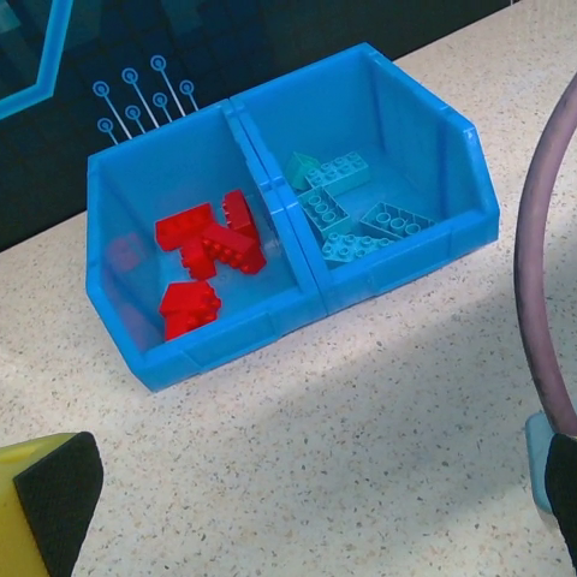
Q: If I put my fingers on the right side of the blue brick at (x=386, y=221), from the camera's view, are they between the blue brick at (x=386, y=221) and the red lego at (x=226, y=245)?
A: no
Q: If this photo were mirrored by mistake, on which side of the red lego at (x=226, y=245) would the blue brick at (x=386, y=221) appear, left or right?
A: left
